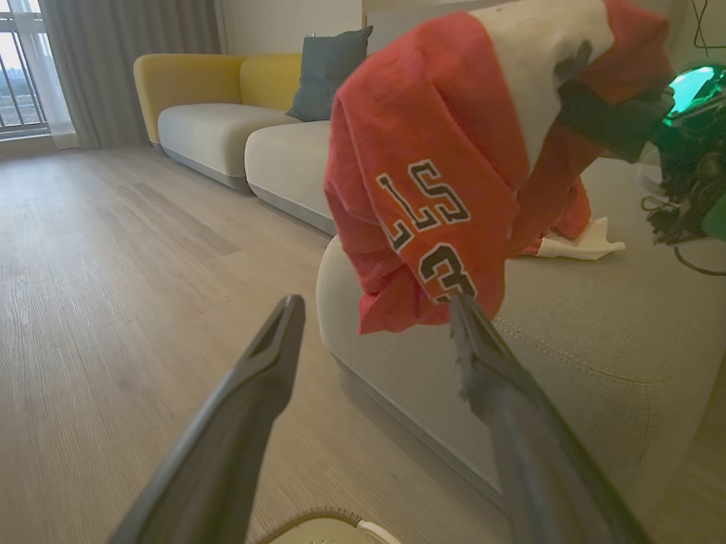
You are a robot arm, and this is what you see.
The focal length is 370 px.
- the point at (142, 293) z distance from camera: 1118 millimeters.
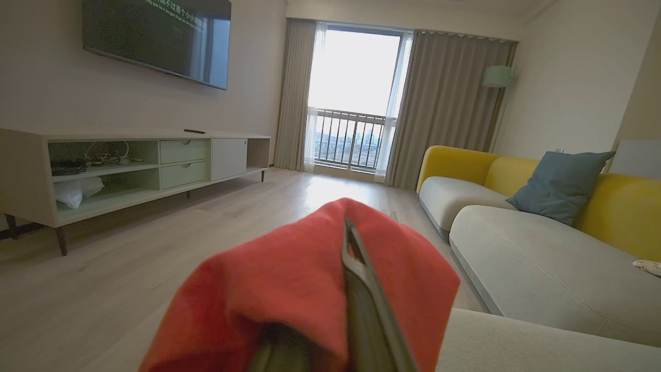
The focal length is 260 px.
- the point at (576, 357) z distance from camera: 374 millimeters.
